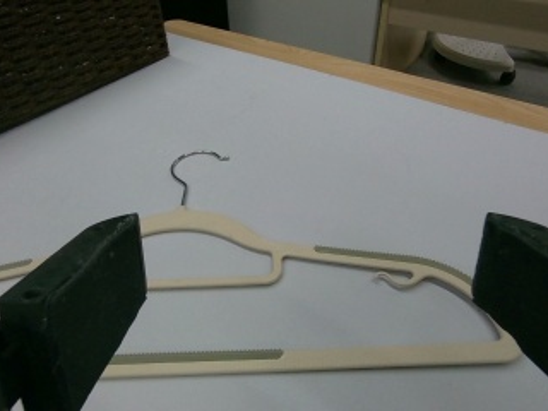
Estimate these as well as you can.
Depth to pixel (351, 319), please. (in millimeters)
About 221 mm
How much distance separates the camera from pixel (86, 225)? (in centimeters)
About 28.8 cm
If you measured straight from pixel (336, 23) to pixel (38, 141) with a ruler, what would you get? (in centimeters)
About 134.7 cm
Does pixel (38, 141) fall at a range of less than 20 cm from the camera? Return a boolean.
False
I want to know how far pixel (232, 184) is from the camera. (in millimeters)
About 317 mm
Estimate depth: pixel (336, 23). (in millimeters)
About 1454 mm
